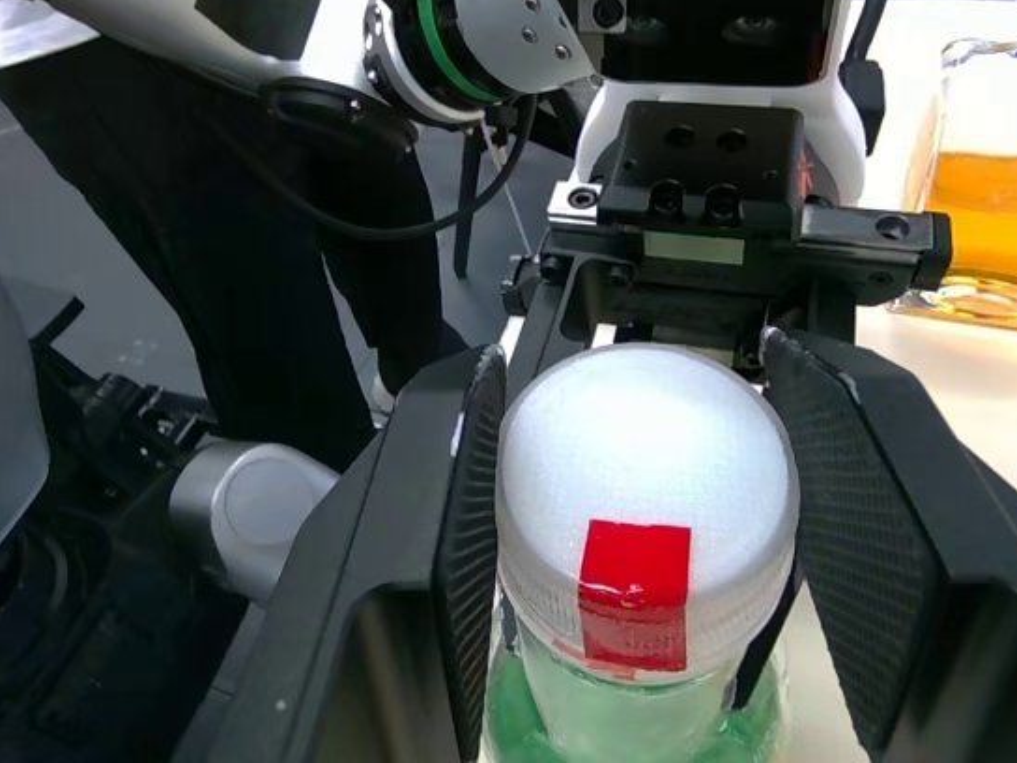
[request] Find the true width of the white cap seen at <647, 483>.
A: 0.06 metres
B: 0.03 metres
C: 0.12 metres
[reply] B
[request] What is the depth value of the white cap seen at <647, 483>?
A: 0.08 metres
B: 0.37 metres
C: 0.18 metres
D: 0.04 metres
[reply] A
